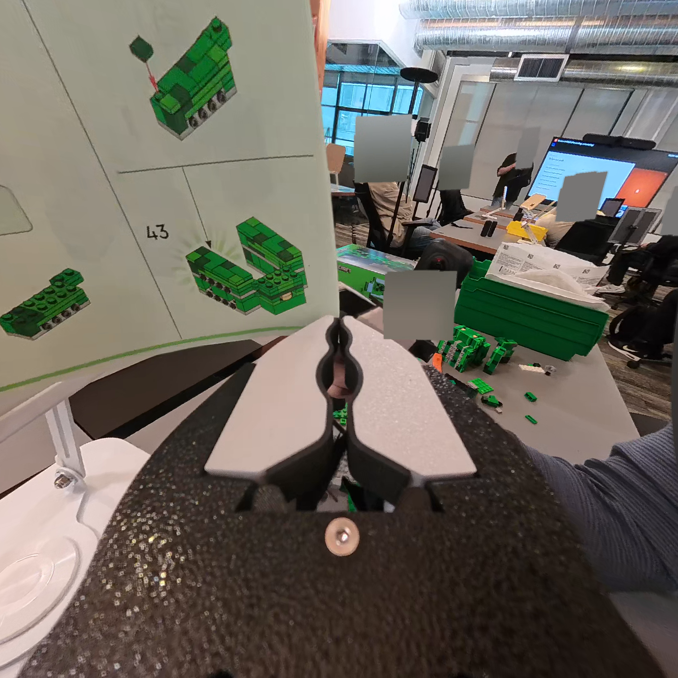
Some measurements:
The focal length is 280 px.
Is it the case that the green bin at <528, 315> lies farther from the camera than the spot at <591, 48>? Return JSON. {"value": false}
Which is farther out, the spot at <119, 255> or the grey bench at <572, 414>? Return JSON. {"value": "grey bench at <572, 414>"}
how far away is the spot at <501, 445> from the camera in this shot
(in cm) Return JSON. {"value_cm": 7.0}
Quick one: depth of the spot at <251, 101>? (in cm) Return JSON. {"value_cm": 9.6}
Work out how far the spot at <119, 355> is from the camera's viewpoint. (in cm) Return JSON. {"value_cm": 14.4}
When you look at this picture and think about how far things are from the camera, which would you say is nearer, the spot at <239, 208> or the spot at <60, 456>? Return JSON. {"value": "spot at <239, 208>"}
